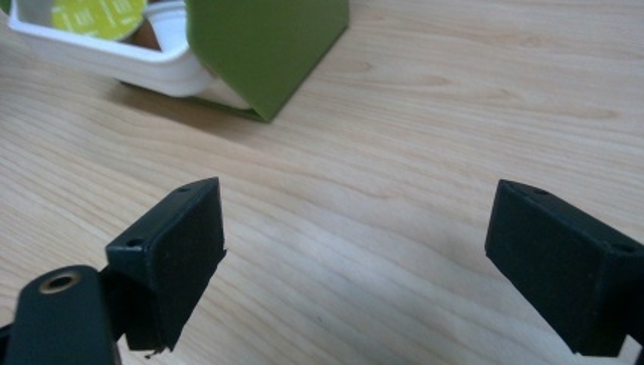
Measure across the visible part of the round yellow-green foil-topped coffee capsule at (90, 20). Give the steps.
Real size ≈ 5.2 cm
Edge pixels: (52, 20), (142, 20)
Size in pixels = 142 - 52 = 90 px
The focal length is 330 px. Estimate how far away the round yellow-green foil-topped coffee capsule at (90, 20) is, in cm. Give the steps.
Depth = focal length * real size / size in pixels = 330 * 5.2 / 90 = 19.1 cm
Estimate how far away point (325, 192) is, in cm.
16.0
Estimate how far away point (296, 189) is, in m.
0.16
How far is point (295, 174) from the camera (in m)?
0.17
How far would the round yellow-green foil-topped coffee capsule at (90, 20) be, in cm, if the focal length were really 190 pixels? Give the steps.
Depth = focal length * real size / size in pixels = 190 * 5.2 / 90 = 11.0 cm
